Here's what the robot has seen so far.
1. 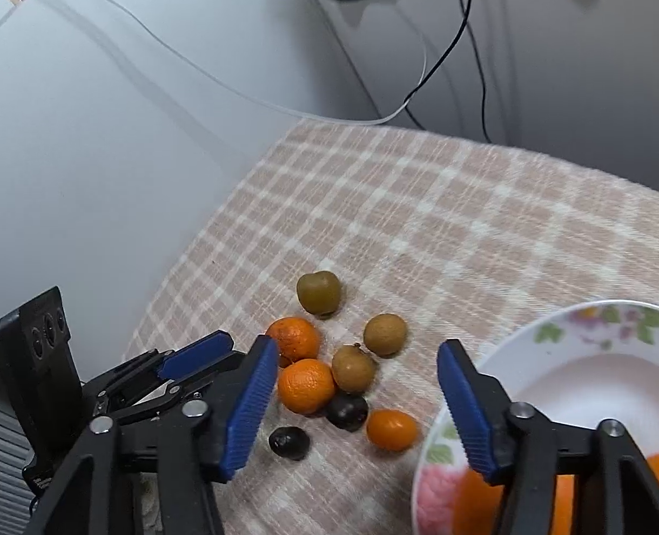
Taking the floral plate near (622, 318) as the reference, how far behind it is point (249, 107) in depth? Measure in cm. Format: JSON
{"answer_cm": 27.7}
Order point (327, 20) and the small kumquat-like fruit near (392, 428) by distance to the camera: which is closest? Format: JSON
{"answer": "small kumquat-like fruit near (392, 428)"}
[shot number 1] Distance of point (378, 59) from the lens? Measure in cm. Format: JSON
{"answer_cm": 42.0}
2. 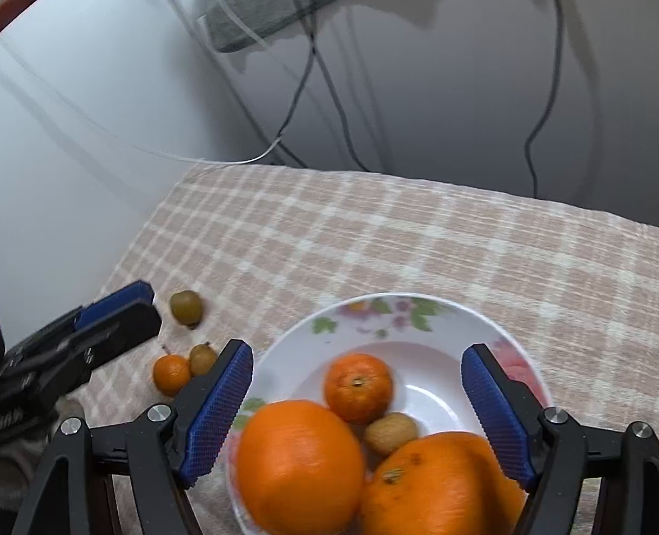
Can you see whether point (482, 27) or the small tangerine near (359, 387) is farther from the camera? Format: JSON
{"answer": "point (482, 27)"}
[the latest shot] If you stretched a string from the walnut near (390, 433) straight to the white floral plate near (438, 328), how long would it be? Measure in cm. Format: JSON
{"answer_cm": 6.1}
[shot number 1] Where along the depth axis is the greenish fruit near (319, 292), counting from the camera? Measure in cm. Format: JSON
{"answer_cm": 23.6}
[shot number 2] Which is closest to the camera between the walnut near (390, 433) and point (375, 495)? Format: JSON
{"answer": "point (375, 495)"}
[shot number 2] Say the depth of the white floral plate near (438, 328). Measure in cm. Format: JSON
{"answer_cm": 17.0}
